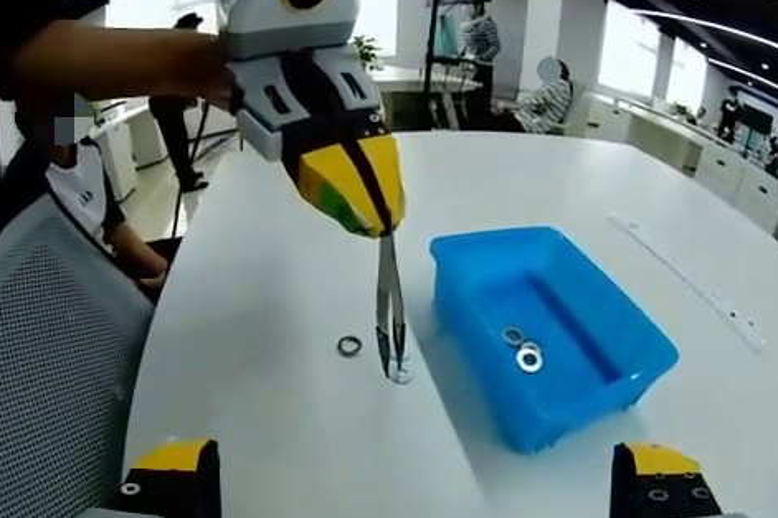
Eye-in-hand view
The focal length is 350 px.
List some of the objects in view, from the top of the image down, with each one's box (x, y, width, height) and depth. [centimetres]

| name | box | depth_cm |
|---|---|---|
| green potted plant | [352, 35, 28, 36] | 255.5 |
| white cabinet | [127, 109, 40, 59] | 270.3 |
| blue plastic bin | [431, 228, 248, 226] | 24.1 |
| metal washer | [337, 335, 26, 23] | 24.6 |
| metal washer | [515, 346, 28, 28] | 24.0 |

